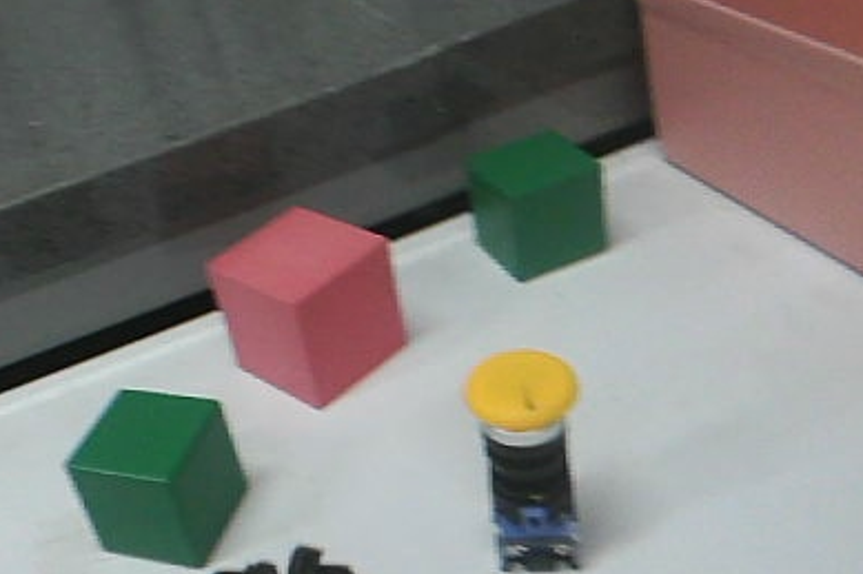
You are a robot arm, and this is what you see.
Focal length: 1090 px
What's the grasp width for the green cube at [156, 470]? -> Probably around 75 mm.
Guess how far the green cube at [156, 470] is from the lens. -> I'd say 410 mm.
